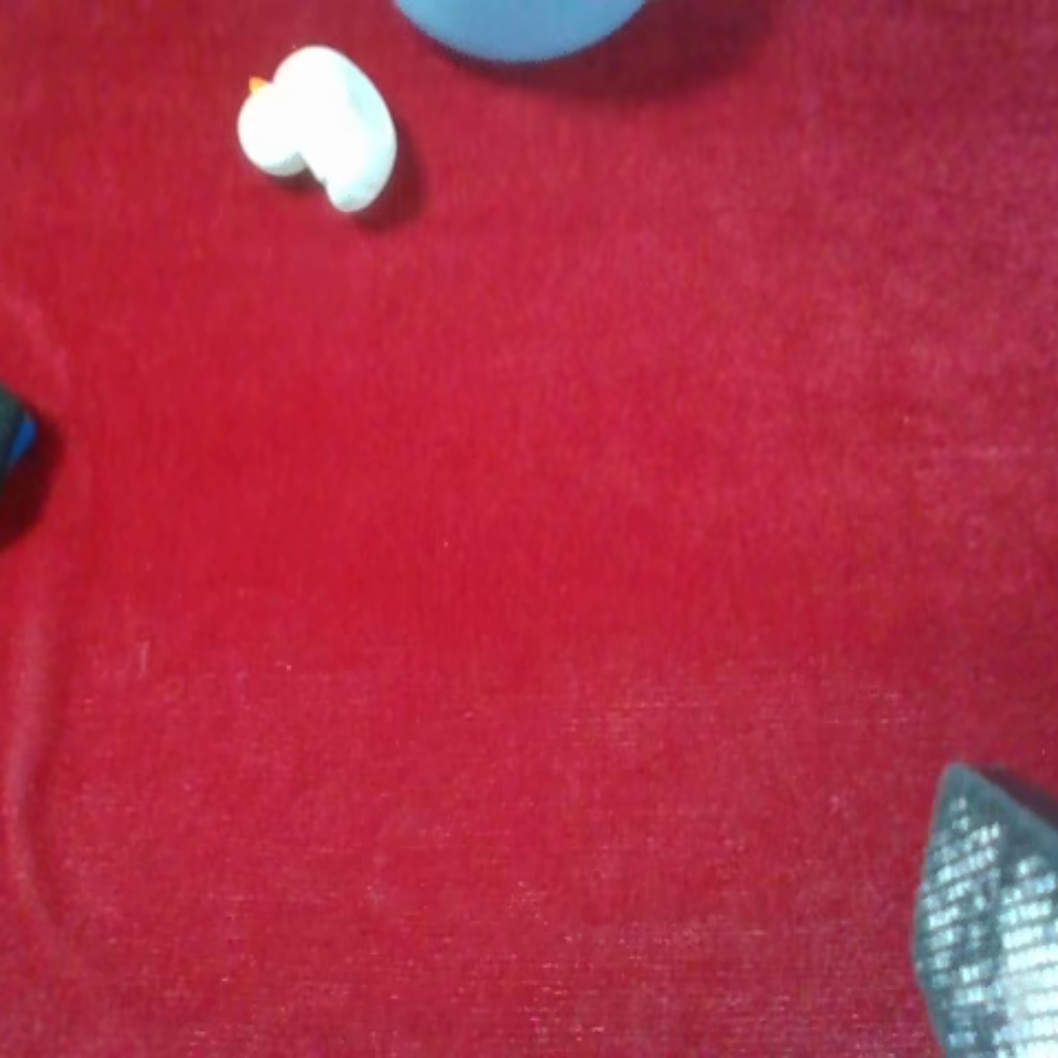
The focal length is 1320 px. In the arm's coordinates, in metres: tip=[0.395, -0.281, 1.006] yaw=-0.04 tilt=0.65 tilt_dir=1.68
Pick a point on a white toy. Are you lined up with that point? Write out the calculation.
White toy: at (316, 120)
Where the gripper would land if lowered straight down: (484, 878)
Gap right in the picture ≈ -0.045 m
Gap up in the picture ≈ 0.236 m
Picture right, in the arm's axes = (cos(yaw), sin(yaw)) = (cos(-0.04), sin(-0.04)) = (0.999, -0.040)
Picture up, in the arm's axes = (-sin(yaw), cos(yaw)) = (0.040, 0.999)
Move = gap right × picture right + gap up × picture up = -0.045 × (0.999, -0.040) + 0.236 × (0.040, 0.999) = (-0.036, 0.238) m
Target = tip + move = (0.395, -0.281) + (-0.036, 0.238) = (0.359, -0.043) m
Distance to move = √((-0.036)² + 0.238²) = 0.241 m
Lined up (within 0.02 m)? 0.241 ≥ 0.02, so no
